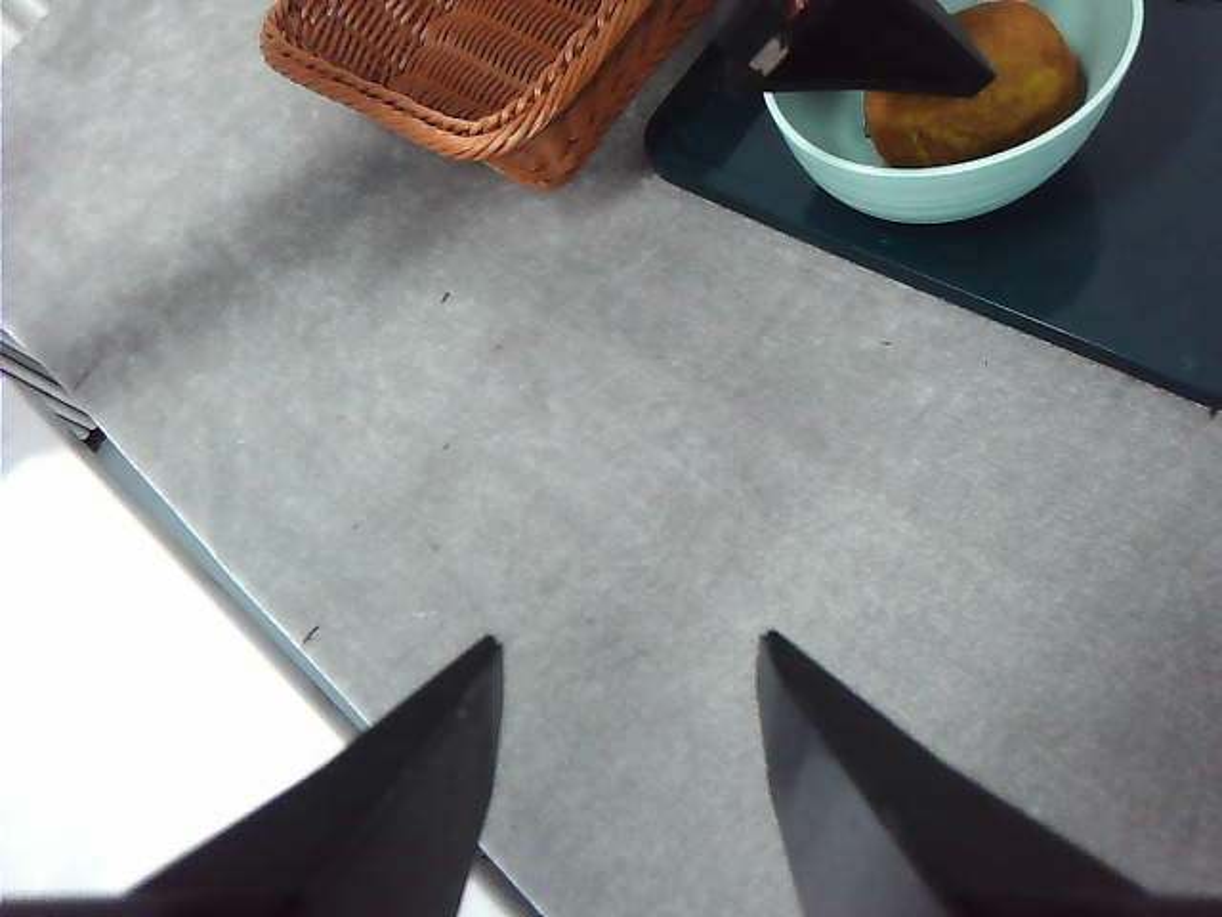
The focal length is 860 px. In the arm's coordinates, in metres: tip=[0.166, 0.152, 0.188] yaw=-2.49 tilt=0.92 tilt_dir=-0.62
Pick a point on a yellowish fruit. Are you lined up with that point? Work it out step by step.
Yellowish fruit: at (993, 109)
Going straight down, the gripper lands at: (823, 802)
Error right in the picture ≈ 0.084 m
Error up in the picture ≈ 0.206 m
Picture right, in the arm's axes = (cos(yaw), sin(yaw)) = (cos(-2.49), sin(-2.49)) = (-0.795, -0.606)
Picture up, in the arm's axes = (-sin(yaw), cos(yaw)) = (0.606, -0.795)
Move = error right × picture right + error up × picture up = 0.084 × (-0.795, -0.606) + 0.206 × (0.606, -0.795) = (0.058, -0.215) m
New position = tip + move = (0.166, 0.152) + (0.058, -0.215) = (0.224, -0.063) m
Length of the move = √(0.058² + (-0.215)²) = 0.223 m
Lined up (within 0.02 m)? 0.223 ≥ 0.02, so no
